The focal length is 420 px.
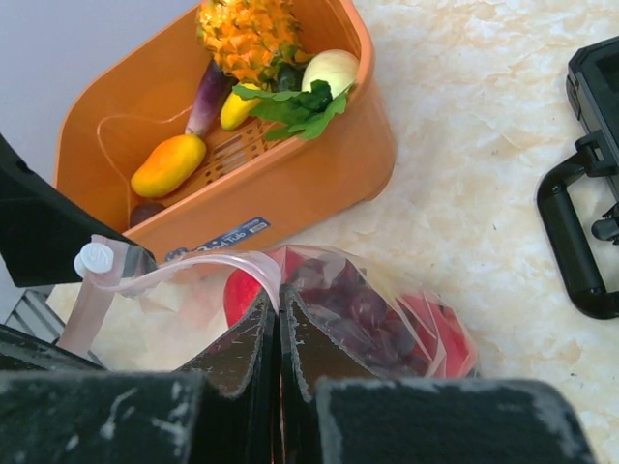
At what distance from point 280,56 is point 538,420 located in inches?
17.63

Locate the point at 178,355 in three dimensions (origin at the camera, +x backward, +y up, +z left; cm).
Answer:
(-51.0, -15.3, 16.3)

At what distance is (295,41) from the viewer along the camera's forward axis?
44.0 centimetres

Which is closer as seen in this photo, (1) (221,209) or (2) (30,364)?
(2) (30,364)

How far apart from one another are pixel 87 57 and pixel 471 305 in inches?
26.61

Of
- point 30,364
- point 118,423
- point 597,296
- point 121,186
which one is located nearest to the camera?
point 118,423

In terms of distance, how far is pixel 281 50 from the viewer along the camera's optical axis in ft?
1.411

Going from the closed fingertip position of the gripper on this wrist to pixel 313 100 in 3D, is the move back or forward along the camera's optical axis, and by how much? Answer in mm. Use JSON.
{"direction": "forward", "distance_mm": 188}

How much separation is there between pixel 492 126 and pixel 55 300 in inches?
26.84

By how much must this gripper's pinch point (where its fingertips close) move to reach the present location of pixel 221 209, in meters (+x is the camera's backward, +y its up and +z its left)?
(-0.241, 0.043, 0.072)

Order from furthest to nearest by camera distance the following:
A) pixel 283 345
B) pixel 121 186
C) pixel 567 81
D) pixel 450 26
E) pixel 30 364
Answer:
1. pixel 121 186
2. pixel 450 26
3. pixel 567 81
4. pixel 30 364
5. pixel 283 345

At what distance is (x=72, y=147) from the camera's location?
1.706ft

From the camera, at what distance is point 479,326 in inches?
14.99

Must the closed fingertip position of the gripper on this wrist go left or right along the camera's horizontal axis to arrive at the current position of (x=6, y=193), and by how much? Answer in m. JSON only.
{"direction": "left", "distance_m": 0.134}

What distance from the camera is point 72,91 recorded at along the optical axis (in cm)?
65.9

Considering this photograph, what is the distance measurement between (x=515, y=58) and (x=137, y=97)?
47.4cm

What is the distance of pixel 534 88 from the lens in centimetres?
44.8

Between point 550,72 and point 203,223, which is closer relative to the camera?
point 203,223

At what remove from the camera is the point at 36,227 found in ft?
0.655

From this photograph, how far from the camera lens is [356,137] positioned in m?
0.370

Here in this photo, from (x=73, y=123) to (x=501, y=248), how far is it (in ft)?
1.735

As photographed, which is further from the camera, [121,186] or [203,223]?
[121,186]

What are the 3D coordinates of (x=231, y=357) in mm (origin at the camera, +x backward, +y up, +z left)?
(-84, -25, 16)

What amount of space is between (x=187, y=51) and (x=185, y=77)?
0.127 feet

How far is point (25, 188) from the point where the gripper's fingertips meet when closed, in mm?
137

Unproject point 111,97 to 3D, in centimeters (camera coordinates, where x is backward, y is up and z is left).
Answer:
(-54.8, 18.1, 26.6)

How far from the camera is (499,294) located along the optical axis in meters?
0.385
